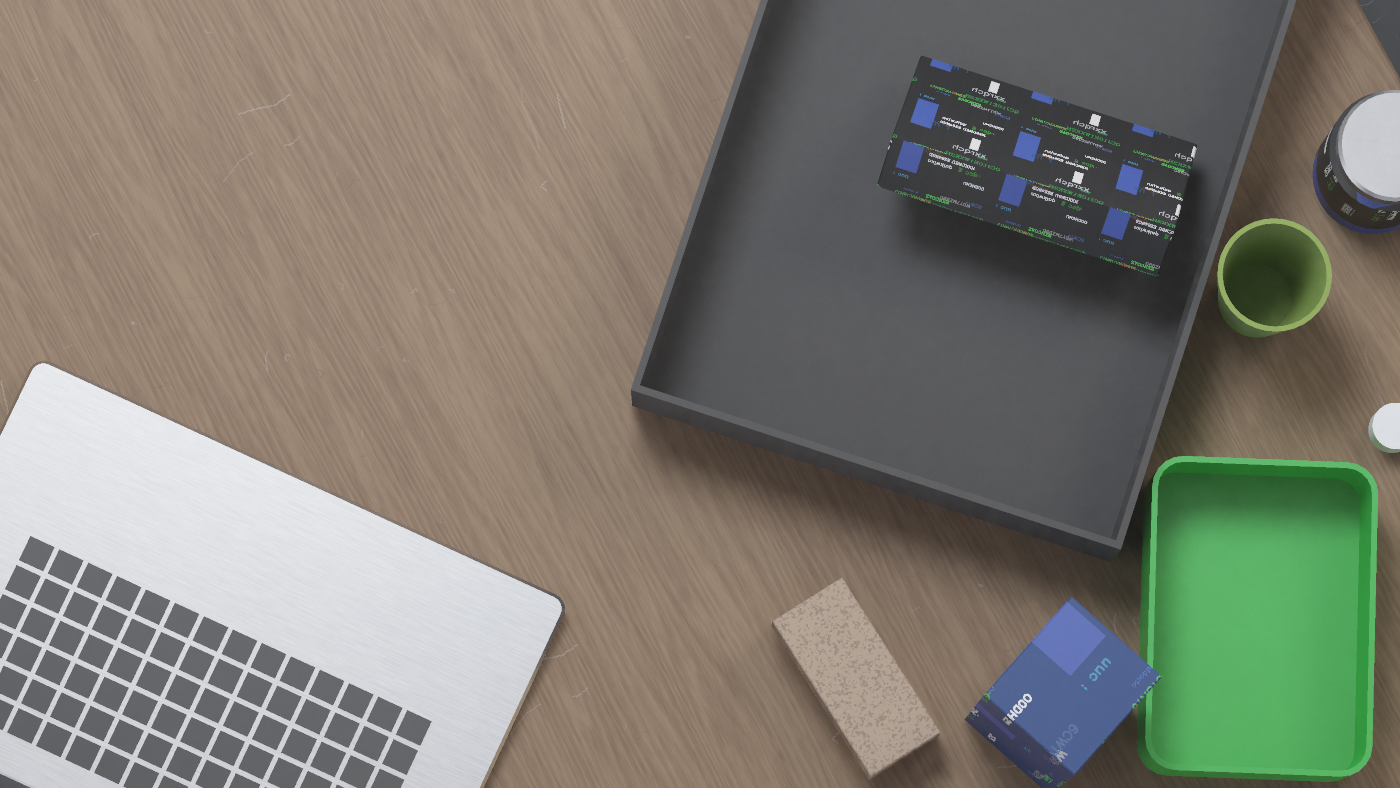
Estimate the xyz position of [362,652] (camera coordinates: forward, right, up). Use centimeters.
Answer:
(304.6, -20.0, -15.3)

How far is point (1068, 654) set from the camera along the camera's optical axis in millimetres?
2849

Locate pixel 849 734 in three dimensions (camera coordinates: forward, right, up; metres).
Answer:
(3.016, 0.088, -0.200)

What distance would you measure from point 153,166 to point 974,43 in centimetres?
50.0

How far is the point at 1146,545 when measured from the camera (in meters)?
3.037

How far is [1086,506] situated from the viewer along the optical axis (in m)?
3.067

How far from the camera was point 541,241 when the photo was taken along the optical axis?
309.0 cm

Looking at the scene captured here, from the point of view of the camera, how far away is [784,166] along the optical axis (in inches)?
121.77

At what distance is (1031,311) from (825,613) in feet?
0.738

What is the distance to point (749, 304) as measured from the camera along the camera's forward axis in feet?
10.112

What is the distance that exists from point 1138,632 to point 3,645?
0.673m

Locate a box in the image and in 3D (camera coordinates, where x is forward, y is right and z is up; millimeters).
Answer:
(1038, 166), at (3014, 198, 133)

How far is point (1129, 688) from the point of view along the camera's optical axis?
112.08 inches

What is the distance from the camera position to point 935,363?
3.078 m

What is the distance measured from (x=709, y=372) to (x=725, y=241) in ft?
0.262
